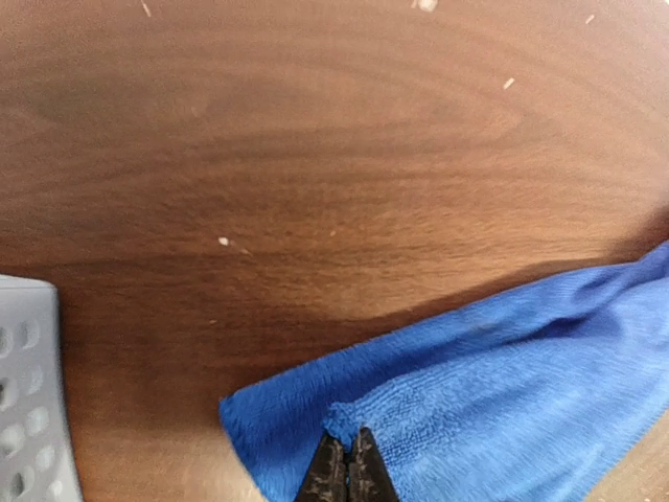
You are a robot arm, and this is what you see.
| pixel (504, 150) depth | 137 mm |
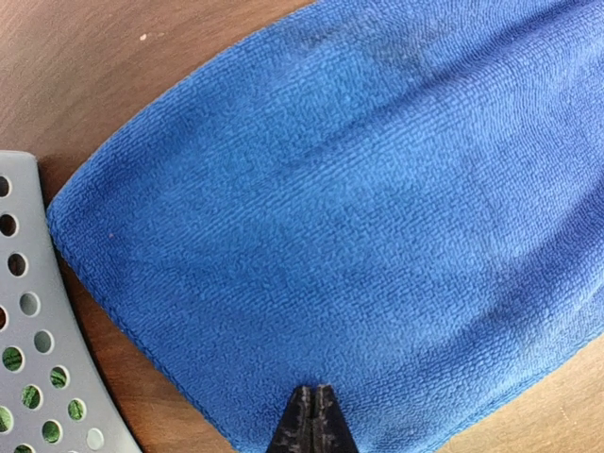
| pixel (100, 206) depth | 91 mm |
